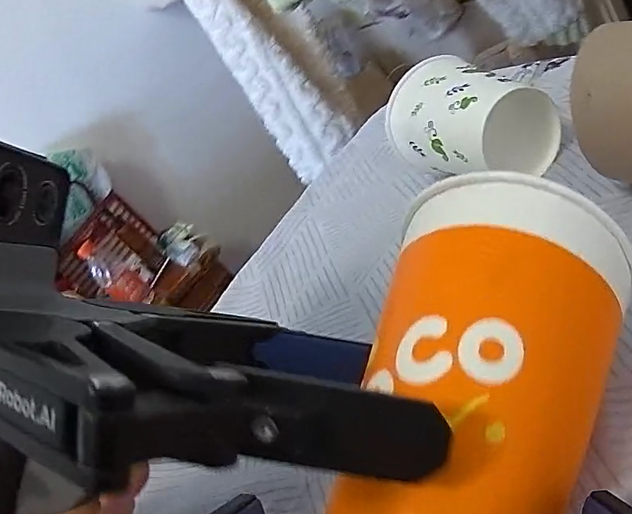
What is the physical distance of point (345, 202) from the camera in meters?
0.411

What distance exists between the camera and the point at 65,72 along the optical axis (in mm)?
1260

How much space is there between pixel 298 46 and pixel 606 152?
803mm

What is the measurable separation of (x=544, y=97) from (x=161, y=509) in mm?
298

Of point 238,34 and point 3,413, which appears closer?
point 3,413

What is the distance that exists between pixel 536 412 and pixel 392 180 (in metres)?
0.276

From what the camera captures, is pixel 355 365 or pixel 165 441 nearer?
pixel 165 441

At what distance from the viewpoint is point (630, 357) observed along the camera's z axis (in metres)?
0.183

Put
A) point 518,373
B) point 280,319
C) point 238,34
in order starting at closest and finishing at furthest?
1. point 518,373
2. point 280,319
3. point 238,34

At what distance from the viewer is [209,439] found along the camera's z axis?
0.363 ft

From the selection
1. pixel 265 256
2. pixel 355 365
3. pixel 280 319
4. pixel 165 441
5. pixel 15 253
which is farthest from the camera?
pixel 265 256

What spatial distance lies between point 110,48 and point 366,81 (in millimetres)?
634

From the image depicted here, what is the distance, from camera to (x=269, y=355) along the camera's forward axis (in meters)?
0.223

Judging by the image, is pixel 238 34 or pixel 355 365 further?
pixel 238 34

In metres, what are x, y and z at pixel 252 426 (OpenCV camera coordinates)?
(-0.013, 0.033, 0.114)

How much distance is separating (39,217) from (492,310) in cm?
16.1

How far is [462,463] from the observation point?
0.123 metres

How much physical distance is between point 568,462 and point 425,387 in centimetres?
4.1

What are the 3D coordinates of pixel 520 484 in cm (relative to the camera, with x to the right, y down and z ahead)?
(4.6, 5.2, 12.1)

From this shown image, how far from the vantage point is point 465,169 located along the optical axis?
0.293m

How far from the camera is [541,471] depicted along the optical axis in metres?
0.124

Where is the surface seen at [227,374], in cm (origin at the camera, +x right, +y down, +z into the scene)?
(-1.8, 2.3, 11.8)

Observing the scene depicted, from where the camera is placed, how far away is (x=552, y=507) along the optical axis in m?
0.124
